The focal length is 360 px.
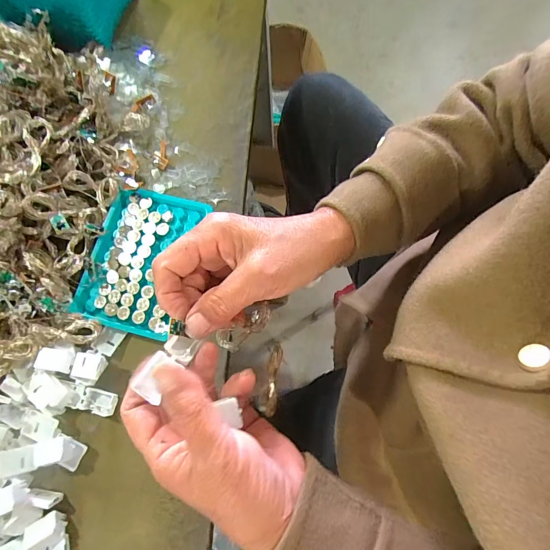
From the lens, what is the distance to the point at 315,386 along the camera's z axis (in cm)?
53.3

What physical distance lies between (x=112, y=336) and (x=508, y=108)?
0.364 meters

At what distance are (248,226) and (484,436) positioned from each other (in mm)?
171

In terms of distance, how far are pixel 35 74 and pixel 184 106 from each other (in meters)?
0.134

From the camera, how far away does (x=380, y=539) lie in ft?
0.670

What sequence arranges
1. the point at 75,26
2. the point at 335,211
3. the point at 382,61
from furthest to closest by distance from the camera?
the point at 382,61, the point at 75,26, the point at 335,211

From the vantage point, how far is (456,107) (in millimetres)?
279

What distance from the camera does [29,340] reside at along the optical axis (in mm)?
292

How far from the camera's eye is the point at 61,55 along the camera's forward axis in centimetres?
35.7

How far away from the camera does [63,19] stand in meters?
0.358

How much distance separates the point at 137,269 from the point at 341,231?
0.611 feet

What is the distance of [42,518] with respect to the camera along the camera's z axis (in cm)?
27.2

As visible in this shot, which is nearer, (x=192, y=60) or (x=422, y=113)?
(x=192, y=60)

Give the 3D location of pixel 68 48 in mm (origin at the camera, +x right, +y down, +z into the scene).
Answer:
(-220, -241, 383)

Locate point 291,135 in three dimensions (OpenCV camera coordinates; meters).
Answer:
(0.022, -0.188, 0.484)

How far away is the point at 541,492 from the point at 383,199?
17.9cm

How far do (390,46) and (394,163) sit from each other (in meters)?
1.318

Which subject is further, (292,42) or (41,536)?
(292,42)

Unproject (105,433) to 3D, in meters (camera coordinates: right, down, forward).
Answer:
(-0.141, 0.132, 0.299)

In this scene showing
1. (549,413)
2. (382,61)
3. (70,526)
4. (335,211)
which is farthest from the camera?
(382,61)

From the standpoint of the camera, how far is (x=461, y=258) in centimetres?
22.0

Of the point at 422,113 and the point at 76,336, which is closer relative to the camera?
the point at 76,336

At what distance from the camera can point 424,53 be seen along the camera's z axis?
131.3 cm
